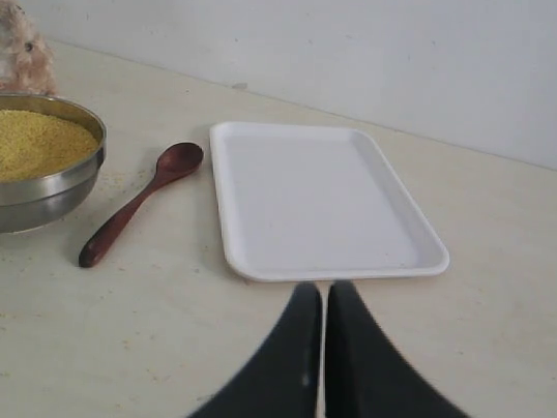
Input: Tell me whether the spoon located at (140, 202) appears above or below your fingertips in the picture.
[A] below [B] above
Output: B
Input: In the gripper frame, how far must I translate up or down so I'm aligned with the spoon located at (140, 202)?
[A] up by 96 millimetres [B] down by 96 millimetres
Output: B
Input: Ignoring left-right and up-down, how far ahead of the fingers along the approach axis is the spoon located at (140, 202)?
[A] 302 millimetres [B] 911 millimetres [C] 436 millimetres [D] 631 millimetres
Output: A
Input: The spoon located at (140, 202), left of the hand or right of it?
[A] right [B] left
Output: B
